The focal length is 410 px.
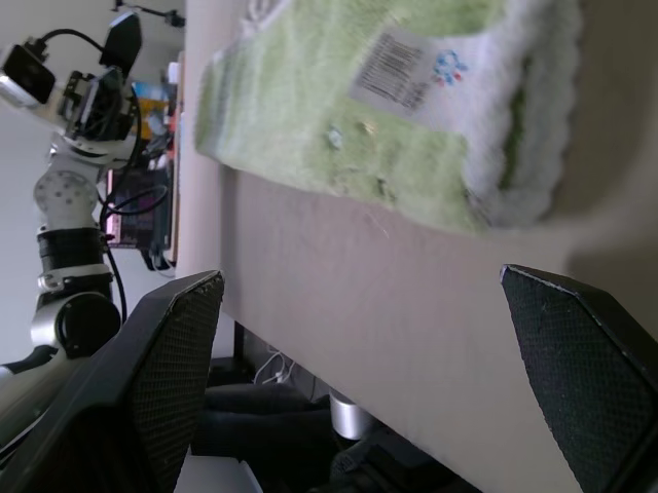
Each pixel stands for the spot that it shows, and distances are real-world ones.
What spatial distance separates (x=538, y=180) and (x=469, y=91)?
0.032m

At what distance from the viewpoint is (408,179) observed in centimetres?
14.1

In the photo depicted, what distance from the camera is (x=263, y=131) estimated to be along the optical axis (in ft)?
0.883

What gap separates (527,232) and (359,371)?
10.5 cm

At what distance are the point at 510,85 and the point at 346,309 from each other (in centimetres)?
11.8

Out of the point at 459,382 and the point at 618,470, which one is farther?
the point at 459,382

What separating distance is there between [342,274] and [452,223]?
78 millimetres

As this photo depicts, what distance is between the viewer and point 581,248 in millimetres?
95

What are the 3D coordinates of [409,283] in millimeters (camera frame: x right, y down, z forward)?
(32, 14, 149)

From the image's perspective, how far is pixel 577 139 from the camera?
3.77 inches

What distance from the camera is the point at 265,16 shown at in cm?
27.6

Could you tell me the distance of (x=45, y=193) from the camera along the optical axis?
399mm

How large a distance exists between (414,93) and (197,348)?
10.3 centimetres

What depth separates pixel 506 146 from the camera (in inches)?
4.18

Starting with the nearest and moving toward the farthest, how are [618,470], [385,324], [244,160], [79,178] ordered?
1. [618,470]
2. [385,324]
3. [244,160]
4. [79,178]

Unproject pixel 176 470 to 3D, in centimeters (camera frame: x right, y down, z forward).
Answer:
(-2.6, 4.0, 7.1)

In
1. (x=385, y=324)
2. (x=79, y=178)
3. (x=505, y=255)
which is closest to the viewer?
(x=505, y=255)

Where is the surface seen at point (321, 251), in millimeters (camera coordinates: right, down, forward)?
(-1, 3, 212)

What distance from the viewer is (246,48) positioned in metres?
0.309

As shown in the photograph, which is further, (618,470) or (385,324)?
(385,324)

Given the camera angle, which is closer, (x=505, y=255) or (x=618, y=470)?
(x=618, y=470)

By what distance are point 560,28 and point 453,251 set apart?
2.50 inches

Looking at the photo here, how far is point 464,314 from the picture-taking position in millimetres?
125
